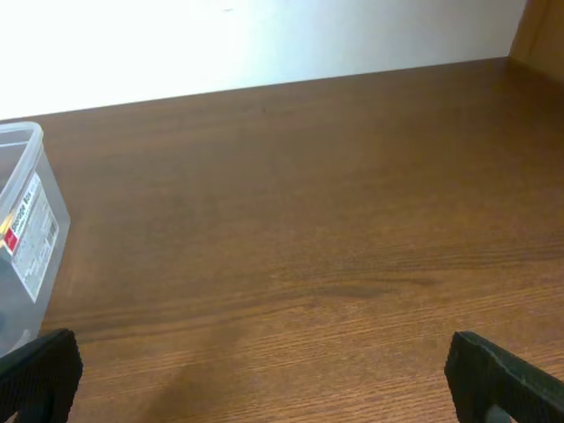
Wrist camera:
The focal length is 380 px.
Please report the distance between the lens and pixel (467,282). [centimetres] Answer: 30.1 centimetres
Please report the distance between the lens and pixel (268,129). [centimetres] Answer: 49.8 centimetres
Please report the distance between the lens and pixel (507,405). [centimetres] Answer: 7.5 centimetres
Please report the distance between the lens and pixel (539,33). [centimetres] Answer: 62.7 centimetres
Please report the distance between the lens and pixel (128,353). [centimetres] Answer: 25.7 centimetres
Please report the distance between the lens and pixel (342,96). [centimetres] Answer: 57.1 centimetres
